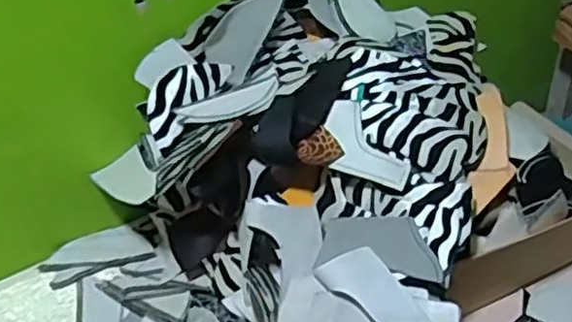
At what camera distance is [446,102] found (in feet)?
2.09

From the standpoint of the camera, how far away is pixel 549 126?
2.850ft

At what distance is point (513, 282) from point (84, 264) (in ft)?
1.50

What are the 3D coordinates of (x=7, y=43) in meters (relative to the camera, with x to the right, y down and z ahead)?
(-0.243, -0.108, 0.666)

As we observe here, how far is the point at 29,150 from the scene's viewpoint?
74.5 cm

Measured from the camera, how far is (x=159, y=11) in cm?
68.7

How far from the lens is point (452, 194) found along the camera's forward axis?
0.59 metres

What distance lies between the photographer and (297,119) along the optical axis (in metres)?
0.64

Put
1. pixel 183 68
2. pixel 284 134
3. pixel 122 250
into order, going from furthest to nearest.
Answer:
pixel 122 250 → pixel 183 68 → pixel 284 134

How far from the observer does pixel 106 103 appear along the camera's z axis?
73.3 centimetres

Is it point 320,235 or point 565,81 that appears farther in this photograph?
point 565,81

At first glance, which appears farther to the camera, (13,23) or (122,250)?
(122,250)

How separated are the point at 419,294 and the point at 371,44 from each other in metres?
0.25

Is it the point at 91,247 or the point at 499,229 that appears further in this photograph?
the point at 91,247

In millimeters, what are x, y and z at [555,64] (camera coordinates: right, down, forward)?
(436, -156, 1031)

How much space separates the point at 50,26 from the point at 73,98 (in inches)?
3.25

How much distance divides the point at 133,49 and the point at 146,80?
0.106ft

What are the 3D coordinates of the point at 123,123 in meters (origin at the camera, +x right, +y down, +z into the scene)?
(-0.162, -0.041, 0.752)

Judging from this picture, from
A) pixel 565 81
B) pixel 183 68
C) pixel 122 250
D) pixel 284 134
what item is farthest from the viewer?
pixel 565 81

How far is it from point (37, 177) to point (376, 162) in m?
0.37

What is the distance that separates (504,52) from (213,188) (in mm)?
555

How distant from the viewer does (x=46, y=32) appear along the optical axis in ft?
2.20

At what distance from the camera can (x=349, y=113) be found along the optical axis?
62.5cm
